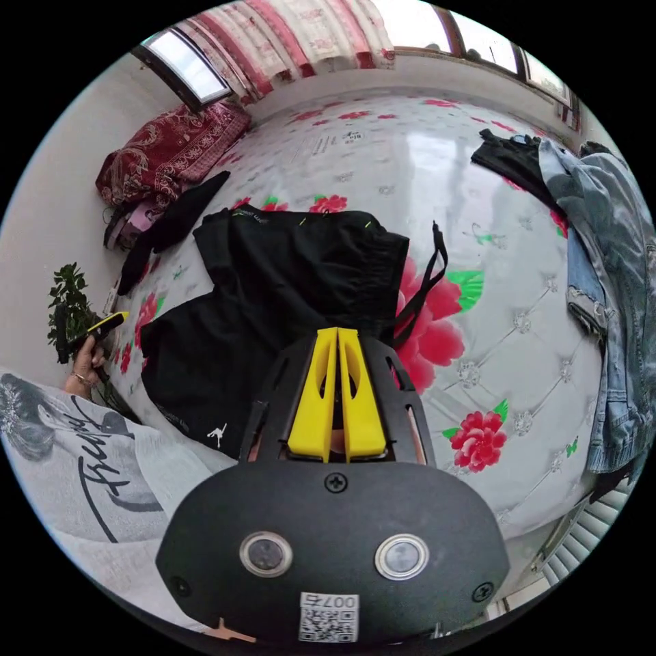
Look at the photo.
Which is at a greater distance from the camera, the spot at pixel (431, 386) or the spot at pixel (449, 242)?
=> The spot at pixel (449, 242).
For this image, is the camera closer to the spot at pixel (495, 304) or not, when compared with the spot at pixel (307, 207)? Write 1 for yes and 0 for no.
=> 1
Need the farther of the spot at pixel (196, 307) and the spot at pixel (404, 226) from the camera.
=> The spot at pixel (196, 307).
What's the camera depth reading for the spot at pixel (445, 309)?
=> 23.2 centimetres.
